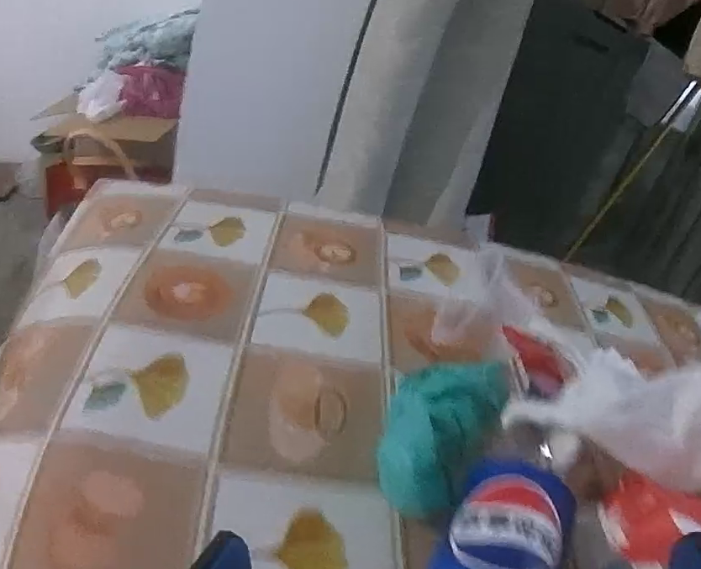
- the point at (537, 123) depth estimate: 0.938 metres
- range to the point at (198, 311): 0.366 metres
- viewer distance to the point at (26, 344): 0.305 metres
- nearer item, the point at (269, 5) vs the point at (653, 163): the point at (269, 5)
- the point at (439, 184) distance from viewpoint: 0.949 metres
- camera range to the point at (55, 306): 0.343 metres
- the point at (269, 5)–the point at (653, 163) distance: 1.369 metres
